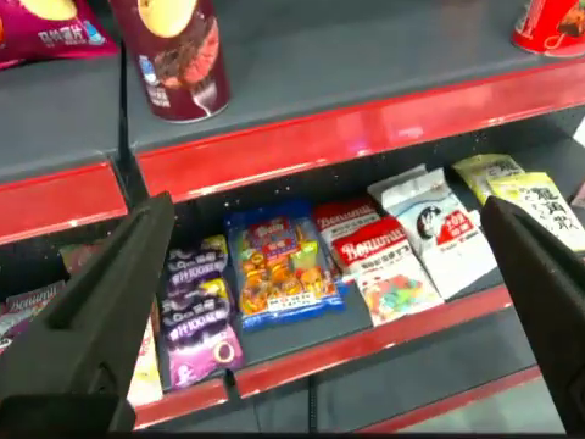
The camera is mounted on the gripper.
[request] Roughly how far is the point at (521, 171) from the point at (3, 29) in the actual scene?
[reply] 86.8 cm
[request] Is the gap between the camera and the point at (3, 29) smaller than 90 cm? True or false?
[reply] true
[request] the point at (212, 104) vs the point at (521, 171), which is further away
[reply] the point at (521, 171)
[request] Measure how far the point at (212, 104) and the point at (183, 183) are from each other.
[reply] 6.3 cm
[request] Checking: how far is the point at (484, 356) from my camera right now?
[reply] 99.3 cm
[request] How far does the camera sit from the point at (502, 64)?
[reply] 31.5 cm
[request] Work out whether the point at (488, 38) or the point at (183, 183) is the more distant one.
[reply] the point at (488, 38)
